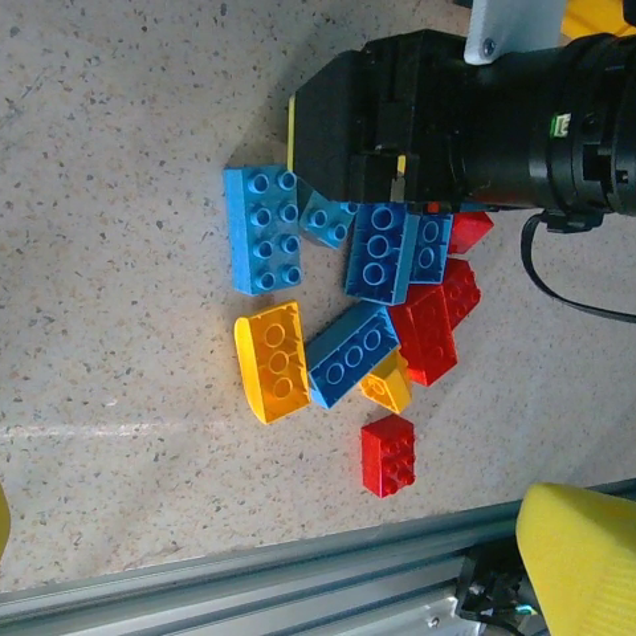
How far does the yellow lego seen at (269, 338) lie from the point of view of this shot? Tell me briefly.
Roughly 27.5 cm.

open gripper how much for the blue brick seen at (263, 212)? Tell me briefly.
Somewhere near 3.5 cm.

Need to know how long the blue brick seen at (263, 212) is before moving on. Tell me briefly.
Around 6.1 cm, longest side.

